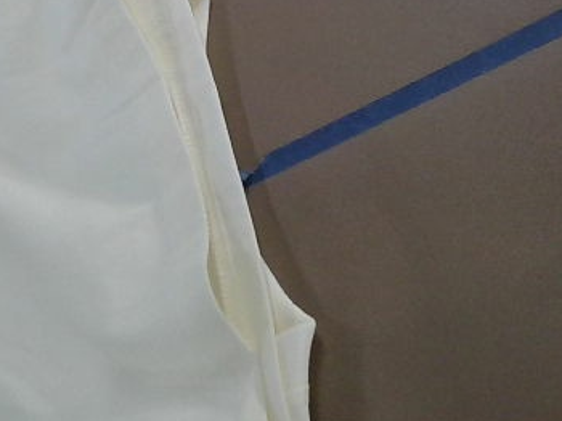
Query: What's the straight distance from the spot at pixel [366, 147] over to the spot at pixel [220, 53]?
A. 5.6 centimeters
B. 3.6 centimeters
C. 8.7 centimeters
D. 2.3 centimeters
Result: C.
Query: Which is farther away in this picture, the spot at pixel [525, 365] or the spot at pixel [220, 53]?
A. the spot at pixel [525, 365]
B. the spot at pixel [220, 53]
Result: B.
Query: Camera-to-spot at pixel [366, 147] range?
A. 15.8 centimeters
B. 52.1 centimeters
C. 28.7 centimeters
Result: C.
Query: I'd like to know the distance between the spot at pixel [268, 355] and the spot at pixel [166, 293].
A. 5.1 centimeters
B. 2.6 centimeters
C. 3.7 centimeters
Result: A.
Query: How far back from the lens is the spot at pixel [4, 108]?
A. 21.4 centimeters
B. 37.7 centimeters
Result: B.
